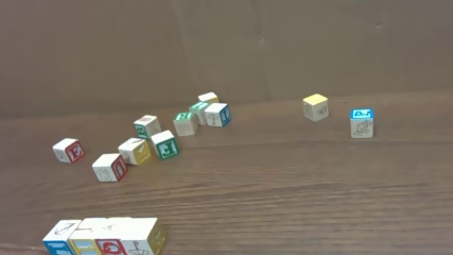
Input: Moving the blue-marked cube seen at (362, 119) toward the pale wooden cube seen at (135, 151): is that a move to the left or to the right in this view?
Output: left
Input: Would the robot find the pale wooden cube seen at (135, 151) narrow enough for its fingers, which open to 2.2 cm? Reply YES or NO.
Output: NO
